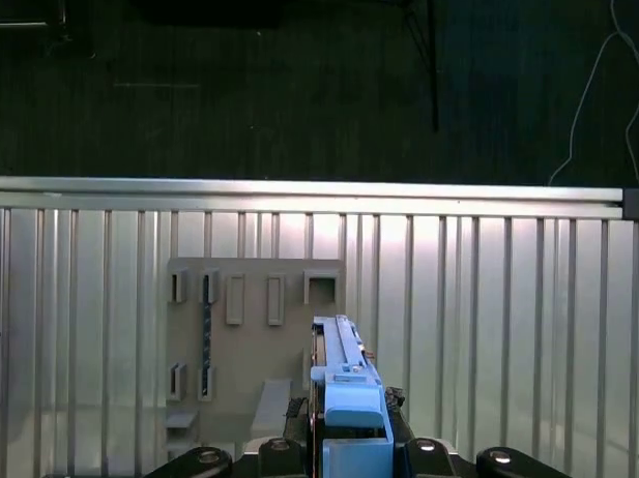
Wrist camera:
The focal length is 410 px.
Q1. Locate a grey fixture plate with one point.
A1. (x=248, y=333)

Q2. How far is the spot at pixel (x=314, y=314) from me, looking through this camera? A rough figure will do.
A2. About 474mm.

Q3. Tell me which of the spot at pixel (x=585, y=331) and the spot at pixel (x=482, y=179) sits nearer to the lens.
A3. The closer one is the spot at pixel (x=585, y=331).

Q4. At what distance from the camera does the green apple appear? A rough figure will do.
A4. This image doesn't seem to have a green apple in it.

